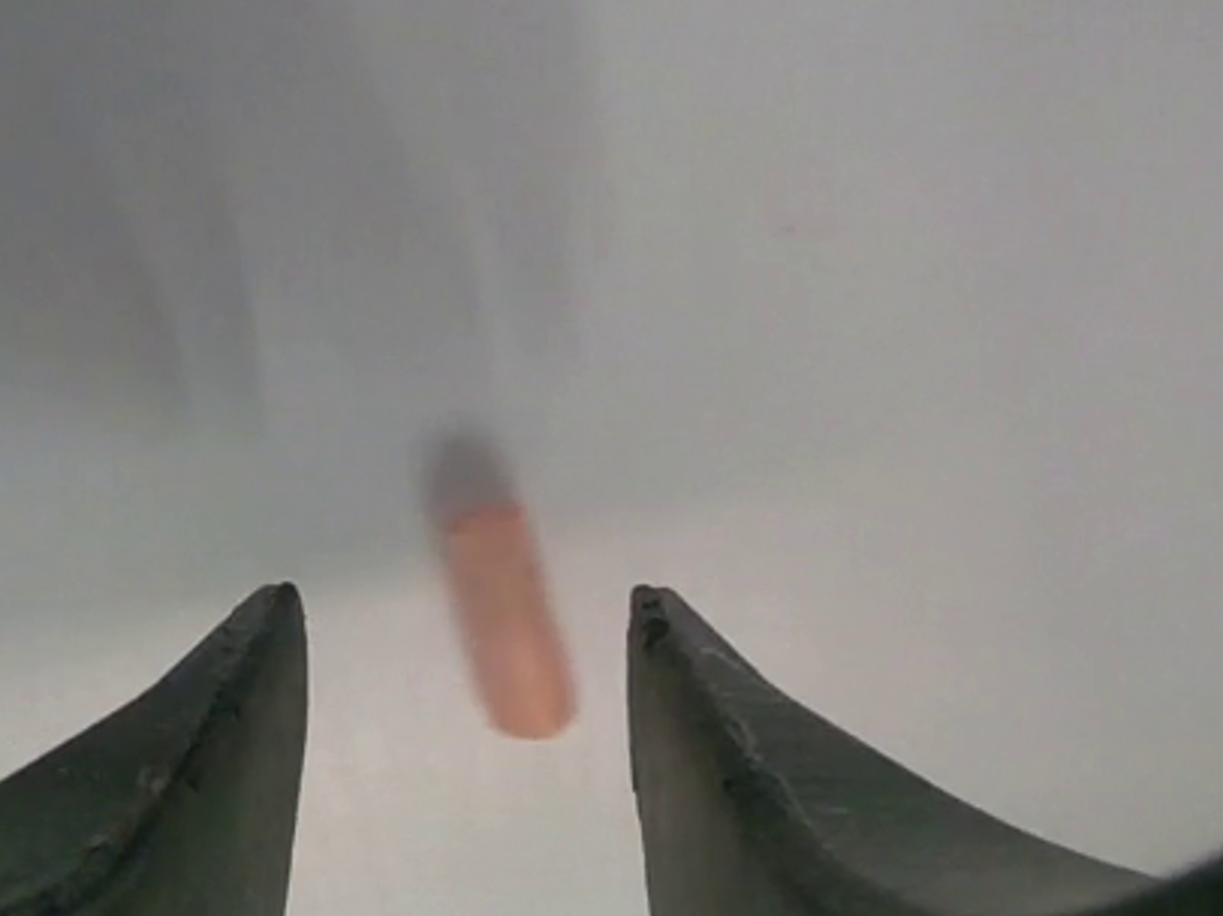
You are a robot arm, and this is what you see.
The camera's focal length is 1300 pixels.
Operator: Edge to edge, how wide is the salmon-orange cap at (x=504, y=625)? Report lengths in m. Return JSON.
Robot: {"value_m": 0.014}
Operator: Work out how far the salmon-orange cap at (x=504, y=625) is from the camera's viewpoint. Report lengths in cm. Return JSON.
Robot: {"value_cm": 18.0}
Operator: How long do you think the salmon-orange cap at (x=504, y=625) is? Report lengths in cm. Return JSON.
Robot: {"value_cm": 4.7}
